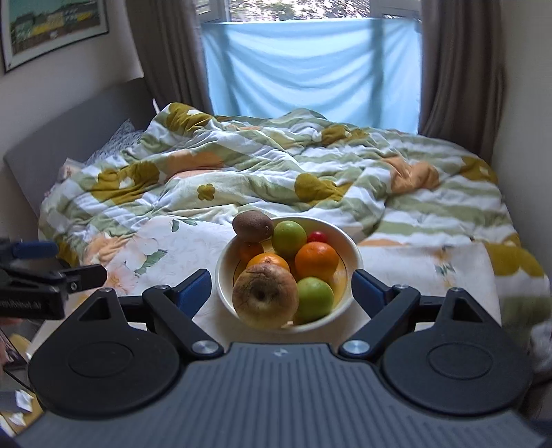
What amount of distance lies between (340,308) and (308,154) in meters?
0.83

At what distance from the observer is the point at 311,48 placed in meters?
1.20

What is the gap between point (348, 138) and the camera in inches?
40.93

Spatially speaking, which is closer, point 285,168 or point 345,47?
point 285,168

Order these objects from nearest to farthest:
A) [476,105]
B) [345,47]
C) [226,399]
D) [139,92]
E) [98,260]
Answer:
[226,399]
[98,260]
[476,105]
[345,47]
[139,92]

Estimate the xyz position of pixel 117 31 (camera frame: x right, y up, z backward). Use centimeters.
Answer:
(-104.3, 117.7, -108.2)

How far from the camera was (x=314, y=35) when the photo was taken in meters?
1.15

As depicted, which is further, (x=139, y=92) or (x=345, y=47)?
(x=139, y=92)

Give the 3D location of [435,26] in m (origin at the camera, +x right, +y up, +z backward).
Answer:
(0.704, 0.850, -0.761)

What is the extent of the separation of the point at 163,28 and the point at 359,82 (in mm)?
1186

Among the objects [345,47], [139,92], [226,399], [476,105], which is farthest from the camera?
[139,92]

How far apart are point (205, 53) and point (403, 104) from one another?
122.9cm

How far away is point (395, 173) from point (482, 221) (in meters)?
0.33

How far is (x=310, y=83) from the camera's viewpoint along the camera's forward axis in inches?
52.49

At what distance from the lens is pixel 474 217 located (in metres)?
0.62

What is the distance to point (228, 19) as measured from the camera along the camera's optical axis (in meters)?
1.21

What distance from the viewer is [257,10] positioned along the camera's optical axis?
1.14 meters

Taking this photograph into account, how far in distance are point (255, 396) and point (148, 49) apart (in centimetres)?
181.4

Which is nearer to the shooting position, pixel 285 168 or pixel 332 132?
pixel 285 168

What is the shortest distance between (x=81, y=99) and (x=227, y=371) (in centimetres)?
160.7

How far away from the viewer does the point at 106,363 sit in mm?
43

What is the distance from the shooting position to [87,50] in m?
0.95

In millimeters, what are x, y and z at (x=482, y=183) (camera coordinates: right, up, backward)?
(752, 113, -727)
